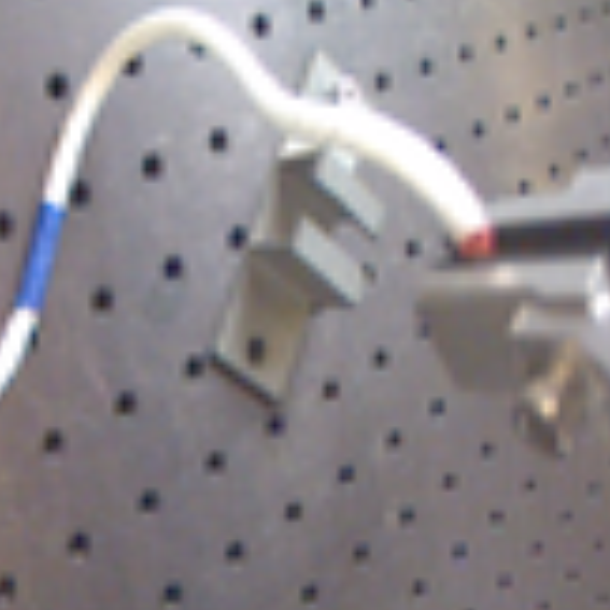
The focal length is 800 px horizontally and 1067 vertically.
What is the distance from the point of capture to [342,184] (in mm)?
250

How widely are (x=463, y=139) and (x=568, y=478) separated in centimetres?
13.9

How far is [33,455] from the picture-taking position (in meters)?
0.216

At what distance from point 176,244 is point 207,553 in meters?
0.075

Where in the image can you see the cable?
(176, 26)

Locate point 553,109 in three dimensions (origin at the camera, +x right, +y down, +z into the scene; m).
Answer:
(0.117, -0.069, 0.358)

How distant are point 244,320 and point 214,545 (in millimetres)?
56

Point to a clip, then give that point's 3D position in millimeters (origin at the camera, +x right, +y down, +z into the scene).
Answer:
(297, 252), at (-2, -12, 237)

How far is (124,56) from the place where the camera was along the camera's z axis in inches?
8.09

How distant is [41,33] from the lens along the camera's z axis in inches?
8.51

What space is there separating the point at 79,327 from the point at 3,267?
26 millimetres

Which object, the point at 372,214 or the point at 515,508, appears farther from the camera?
the point at 515,508

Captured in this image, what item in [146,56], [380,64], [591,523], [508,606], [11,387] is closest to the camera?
[11,387]

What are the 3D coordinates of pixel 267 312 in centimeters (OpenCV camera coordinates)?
(-1.2, 0.2, 25.9)

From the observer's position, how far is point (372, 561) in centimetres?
29.3

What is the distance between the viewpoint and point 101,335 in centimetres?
22.9

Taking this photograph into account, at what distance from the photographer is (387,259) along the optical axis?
296 millimetres

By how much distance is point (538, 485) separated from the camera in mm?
353

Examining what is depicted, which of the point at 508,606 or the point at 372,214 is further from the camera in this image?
the point at 508,606
